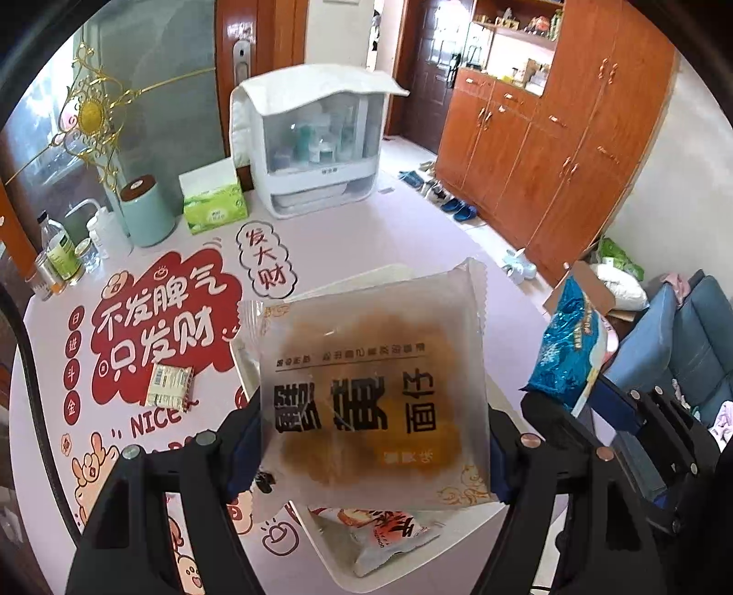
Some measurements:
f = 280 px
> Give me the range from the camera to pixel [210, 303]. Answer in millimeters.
Approximately 406 millimeters
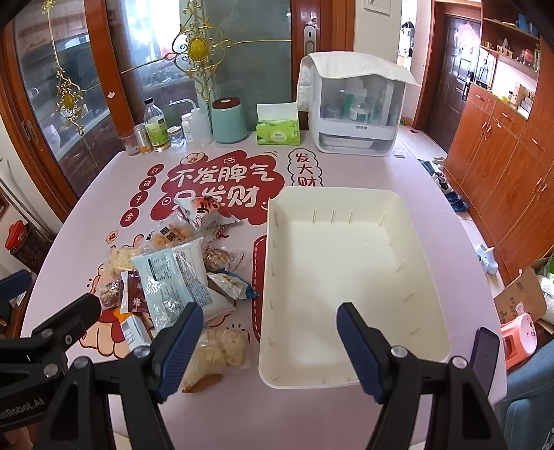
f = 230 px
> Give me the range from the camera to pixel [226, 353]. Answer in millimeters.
Approximately 267 millimeters
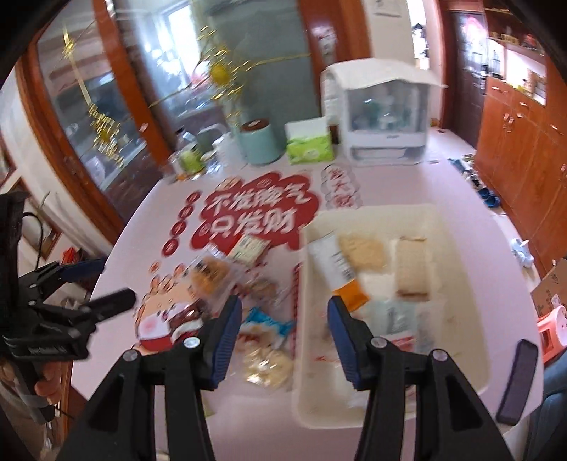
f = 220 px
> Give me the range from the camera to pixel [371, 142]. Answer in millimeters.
Approximately 482 millimeters
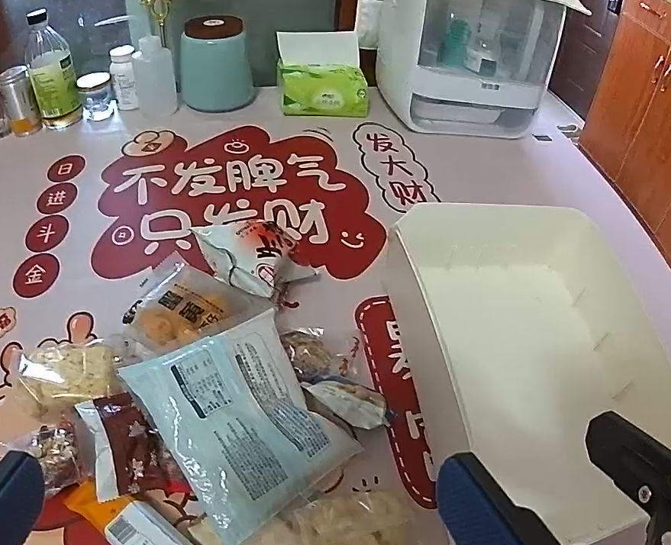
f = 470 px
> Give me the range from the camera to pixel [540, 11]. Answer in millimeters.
Approximately 570 millimeters
